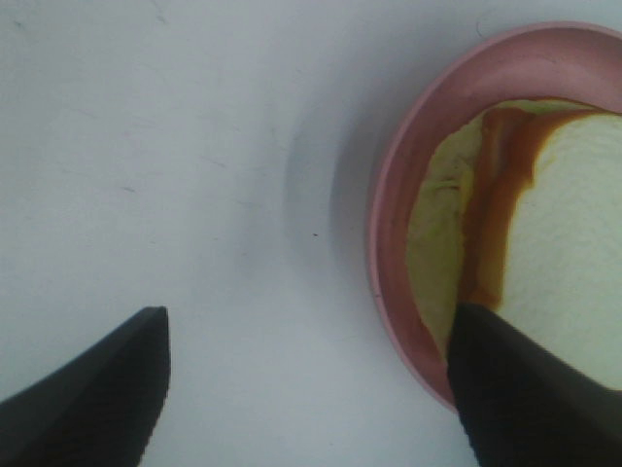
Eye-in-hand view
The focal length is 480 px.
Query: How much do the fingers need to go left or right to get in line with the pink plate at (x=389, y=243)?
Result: Right: 4.3 cm.
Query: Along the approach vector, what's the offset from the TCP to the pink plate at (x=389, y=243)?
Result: 12.5 cm.
